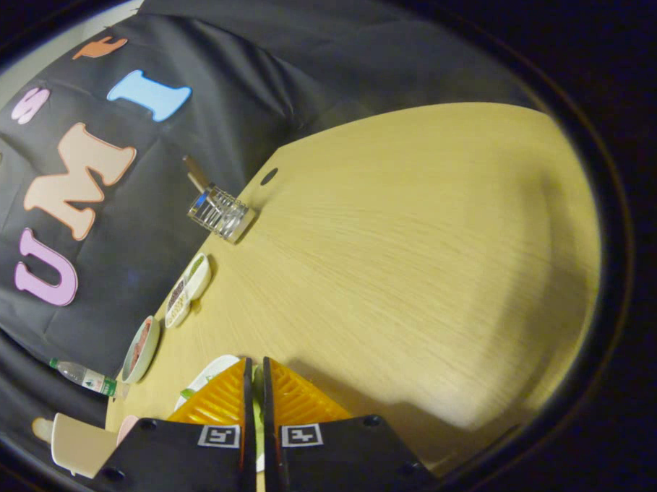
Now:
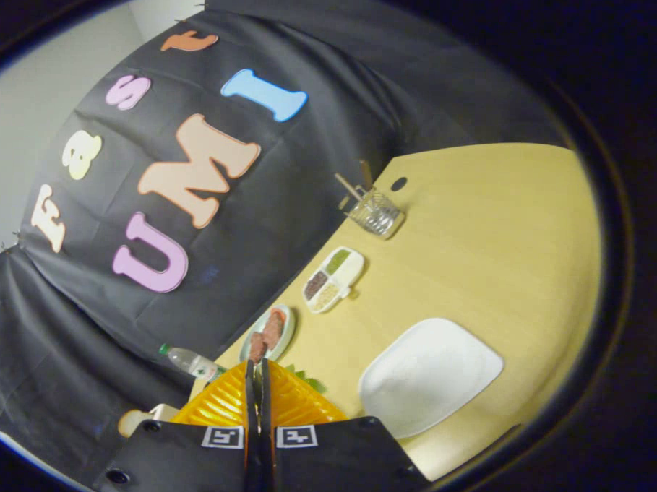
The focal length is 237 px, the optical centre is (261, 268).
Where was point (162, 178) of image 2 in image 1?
[43, 193]
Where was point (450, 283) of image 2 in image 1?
[271, 302]
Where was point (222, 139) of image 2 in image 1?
[100, 146]
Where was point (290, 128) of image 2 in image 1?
[167, 128]
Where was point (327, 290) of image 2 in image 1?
[178, 303]
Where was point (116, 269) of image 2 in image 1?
[19, 285]
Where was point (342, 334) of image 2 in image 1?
[180, 354]
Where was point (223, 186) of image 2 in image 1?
[99, 195]
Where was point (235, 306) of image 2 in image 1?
[126, 317]
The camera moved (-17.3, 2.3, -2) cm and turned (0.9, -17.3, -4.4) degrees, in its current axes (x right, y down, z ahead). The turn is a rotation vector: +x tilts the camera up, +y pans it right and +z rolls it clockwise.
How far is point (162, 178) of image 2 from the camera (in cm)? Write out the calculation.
Same point in image 1: (43, 193)
Lens distortion: too large to triangulate
Estimated depth ~ 74.5 cm
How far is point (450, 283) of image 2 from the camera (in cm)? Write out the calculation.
Same point in image 1: (271, 302)
Lens distortion: too large to triangulate
Estimated depth ~ 23.7 cm
